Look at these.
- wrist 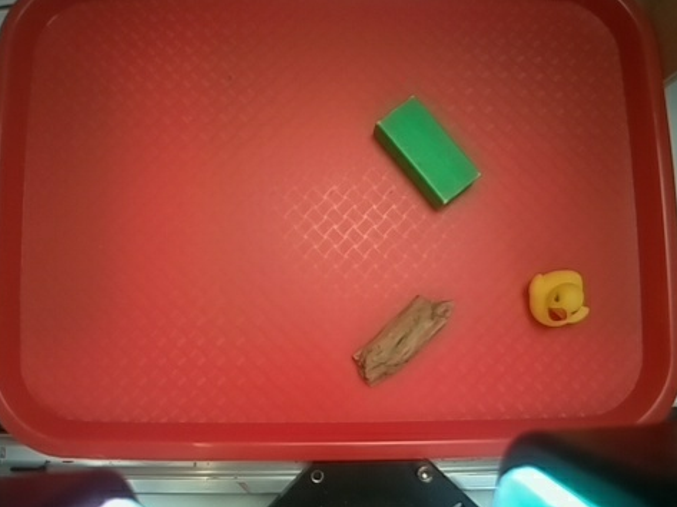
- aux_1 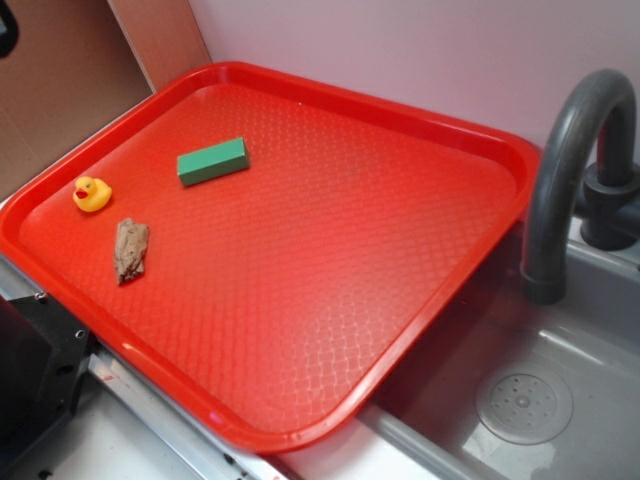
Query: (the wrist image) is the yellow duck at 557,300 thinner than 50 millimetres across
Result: yes
